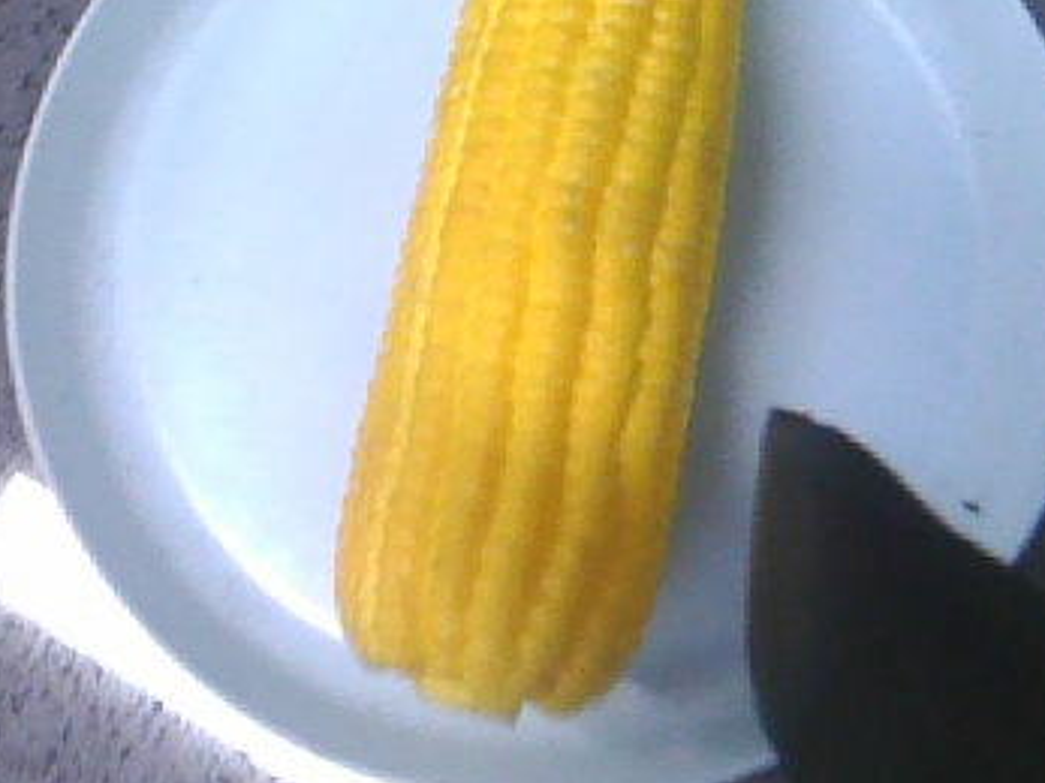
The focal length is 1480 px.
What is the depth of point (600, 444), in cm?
21.5
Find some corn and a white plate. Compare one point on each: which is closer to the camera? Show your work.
Corn: pixel (522, 435), depth ≈ 21.5 cm
White plate: pixel (230, 137), depth ≈ 28.8 cm
Comparison: 21.5 < 28.8
Closer: corn
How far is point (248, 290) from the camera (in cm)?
28.0
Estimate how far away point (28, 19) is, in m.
0.31
